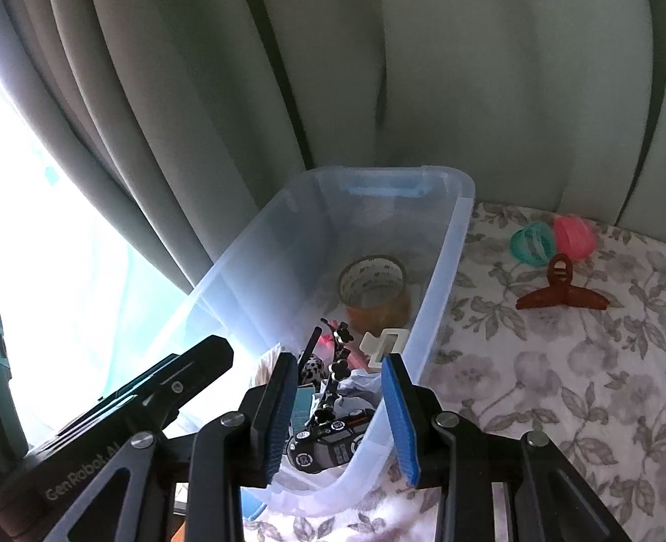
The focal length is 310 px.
Say whether the point at (253,180) is located less than 80 cm from the camera that shot this. Write 1 for yes and 0 for no. 1
Of the two, the grey-green curtain near (480,51) and the tape roll near (374,289), which one is farther back? the tape roll
From this vantage point, how far off is the point at (364,198)? 33.9 cm
Please tell me whether the floral cloth near (557,378) or the point at (302,475) is farther from the camera. the floral cloth near (557,378)
Tell me how far into the scene the point at (567,357) sits, measured from the camera. 25.5 cm
What is the distance between the tape roll near (374,289) and the floral cloth near (557,378), measured point to point? 25.1 cm
Could you estimate how far the point at (384,110) is from the camera? 40.1 cm
which is deeper the point at (271,77) or the point at (330,529) the point at (271,77)
